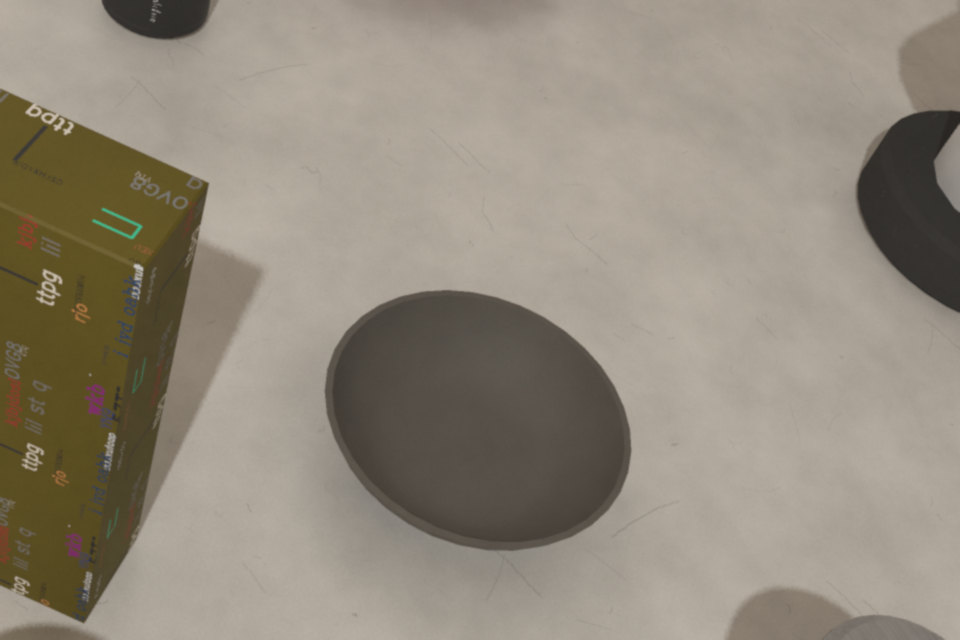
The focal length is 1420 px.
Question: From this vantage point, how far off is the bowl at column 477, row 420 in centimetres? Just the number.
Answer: 60.1

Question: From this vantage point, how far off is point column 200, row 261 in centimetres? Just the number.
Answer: 62.0

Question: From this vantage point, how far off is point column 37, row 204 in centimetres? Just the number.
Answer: 36.6

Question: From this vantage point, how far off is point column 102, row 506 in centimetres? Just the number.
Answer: 44.2

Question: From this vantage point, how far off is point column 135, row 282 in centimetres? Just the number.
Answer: 36.7

